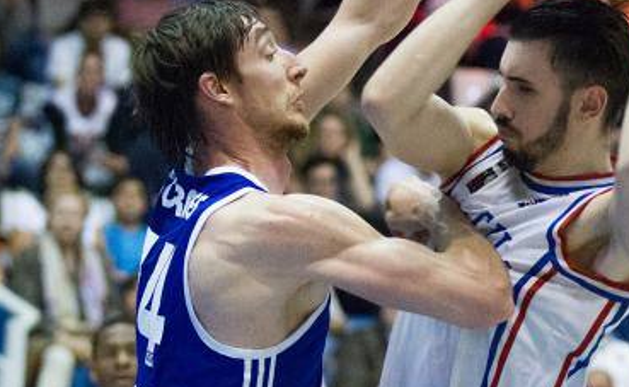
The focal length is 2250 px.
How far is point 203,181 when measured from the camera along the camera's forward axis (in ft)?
14.2

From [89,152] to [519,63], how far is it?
7.43 m

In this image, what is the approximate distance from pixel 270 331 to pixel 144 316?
288 mm

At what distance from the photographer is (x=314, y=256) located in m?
4.09

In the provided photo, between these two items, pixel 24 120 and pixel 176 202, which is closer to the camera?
pixel 176 202

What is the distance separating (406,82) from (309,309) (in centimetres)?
48

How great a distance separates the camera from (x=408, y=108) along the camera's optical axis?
4.37 metres

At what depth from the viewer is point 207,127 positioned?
172 inches

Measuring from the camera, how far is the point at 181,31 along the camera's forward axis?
173 inches

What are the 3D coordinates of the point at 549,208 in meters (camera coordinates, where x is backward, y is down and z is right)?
(-4.44, 0.03, 0.47)

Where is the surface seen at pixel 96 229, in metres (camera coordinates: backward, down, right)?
(-10.48, 0.16, -1.01)

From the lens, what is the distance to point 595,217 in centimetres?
434

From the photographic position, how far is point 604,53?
445cm

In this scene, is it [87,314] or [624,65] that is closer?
[624,65]

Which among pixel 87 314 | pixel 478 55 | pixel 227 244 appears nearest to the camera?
pixel 227 244

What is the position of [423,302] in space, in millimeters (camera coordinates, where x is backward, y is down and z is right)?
(-4115, 200, 200)

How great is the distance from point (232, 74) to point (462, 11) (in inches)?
18.3

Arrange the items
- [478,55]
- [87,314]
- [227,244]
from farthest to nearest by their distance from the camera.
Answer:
[478,55] → [87,314] → [227,244]

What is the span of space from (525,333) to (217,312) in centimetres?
65

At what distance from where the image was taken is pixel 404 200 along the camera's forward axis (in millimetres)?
4569

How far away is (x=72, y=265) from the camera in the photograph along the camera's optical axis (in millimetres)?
10122

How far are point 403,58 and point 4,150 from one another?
7.39 metres
